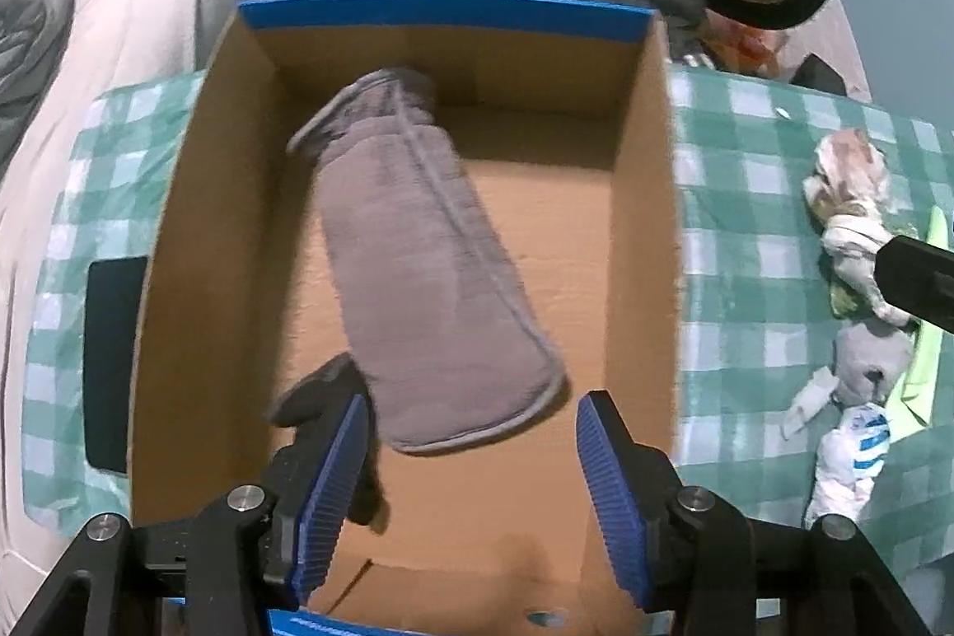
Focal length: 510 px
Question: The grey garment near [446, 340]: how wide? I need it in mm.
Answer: 92 mm

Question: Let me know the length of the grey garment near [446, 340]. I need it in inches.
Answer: 8.2 in

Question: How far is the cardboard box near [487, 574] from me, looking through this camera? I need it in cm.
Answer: 26.7 cm

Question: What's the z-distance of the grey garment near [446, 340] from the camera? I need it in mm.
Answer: 262 mm

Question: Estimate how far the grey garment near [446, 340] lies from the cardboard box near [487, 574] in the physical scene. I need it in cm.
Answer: 14.9 cm

